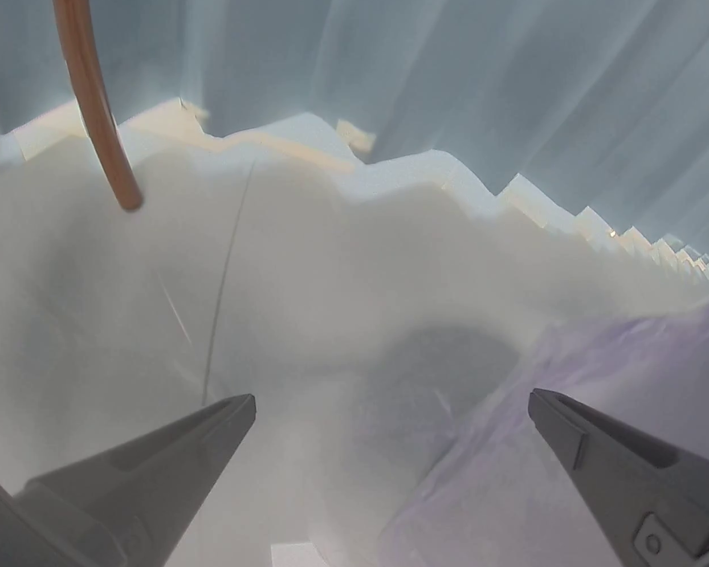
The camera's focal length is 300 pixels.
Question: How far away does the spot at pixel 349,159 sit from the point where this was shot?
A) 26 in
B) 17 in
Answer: B) 17 in

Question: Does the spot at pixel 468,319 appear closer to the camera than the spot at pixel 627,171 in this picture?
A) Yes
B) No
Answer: A) Yes

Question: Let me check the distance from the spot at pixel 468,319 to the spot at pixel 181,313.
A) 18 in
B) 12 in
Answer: B) 12 in

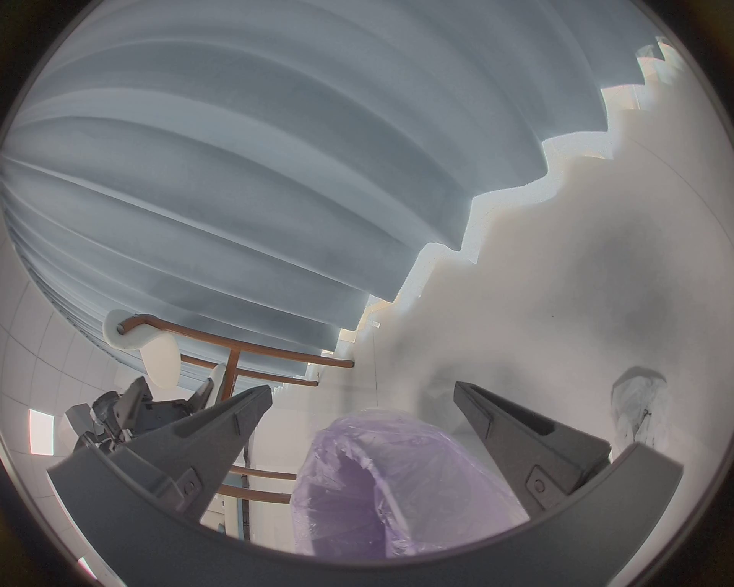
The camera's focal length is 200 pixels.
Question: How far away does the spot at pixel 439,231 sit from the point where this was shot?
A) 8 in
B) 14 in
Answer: B) 14 in

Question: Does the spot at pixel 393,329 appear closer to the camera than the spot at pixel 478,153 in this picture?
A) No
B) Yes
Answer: A) No

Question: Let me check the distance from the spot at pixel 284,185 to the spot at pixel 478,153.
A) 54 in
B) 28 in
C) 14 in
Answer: C) 14 in

